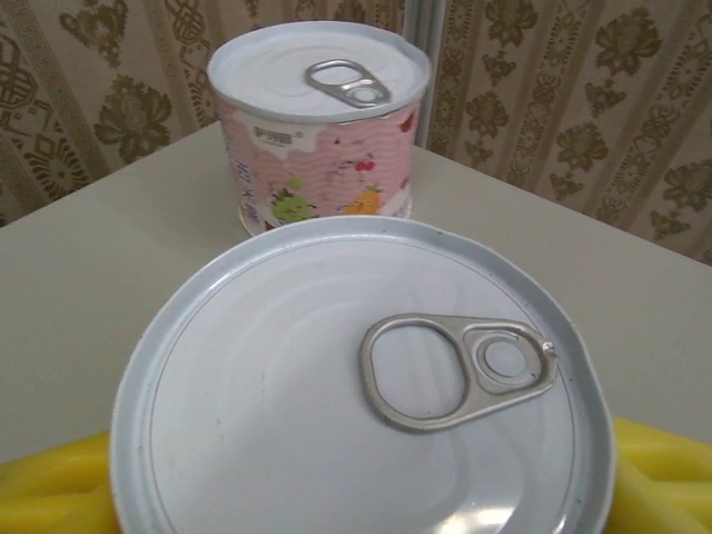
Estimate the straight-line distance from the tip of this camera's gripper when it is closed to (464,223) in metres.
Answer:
0.12

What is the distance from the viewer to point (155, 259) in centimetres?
16.9

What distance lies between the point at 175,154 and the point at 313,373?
0.609ft

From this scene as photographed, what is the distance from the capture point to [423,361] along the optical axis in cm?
7.3

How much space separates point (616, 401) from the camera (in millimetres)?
132

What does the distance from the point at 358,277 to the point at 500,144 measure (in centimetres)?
64.1

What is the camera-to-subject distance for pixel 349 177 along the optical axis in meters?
0.14

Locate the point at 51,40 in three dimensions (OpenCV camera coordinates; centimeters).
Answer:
(-20.4, -15.0, 28.4)

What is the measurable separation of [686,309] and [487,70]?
1.761 ft

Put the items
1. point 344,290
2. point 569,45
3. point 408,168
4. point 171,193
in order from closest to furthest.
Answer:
point 344,290, point 408,168, point 171,193, point 569,45

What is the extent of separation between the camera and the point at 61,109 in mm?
306

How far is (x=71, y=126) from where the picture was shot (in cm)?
31.6

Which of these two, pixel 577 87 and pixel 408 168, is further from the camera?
pixel 577 87

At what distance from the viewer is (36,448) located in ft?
0.39

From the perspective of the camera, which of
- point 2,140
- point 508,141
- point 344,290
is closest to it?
point 344,290

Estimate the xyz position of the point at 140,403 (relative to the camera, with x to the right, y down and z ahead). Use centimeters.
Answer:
(-3.4, 2.1, 6.6)

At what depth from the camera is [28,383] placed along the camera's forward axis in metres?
0.13

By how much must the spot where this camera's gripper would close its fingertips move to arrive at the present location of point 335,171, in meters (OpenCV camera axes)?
(-0.010, -0.065, 0.046)

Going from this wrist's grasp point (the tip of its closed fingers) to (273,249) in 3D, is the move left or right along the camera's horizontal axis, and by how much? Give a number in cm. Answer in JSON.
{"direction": "left", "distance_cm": 2.0}

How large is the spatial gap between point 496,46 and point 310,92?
0.54 m

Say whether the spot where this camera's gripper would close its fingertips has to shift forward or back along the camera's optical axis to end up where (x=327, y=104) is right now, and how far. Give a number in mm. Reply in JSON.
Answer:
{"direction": "forward", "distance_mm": 38}

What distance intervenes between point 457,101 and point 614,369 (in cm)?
59.8

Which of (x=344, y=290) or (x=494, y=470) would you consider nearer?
(x=494, y=470)

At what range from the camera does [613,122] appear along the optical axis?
54.5 centimetres

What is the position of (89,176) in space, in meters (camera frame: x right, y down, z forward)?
(-0.216, -0.073, 0.343)

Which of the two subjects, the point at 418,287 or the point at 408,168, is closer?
the point at 418,287
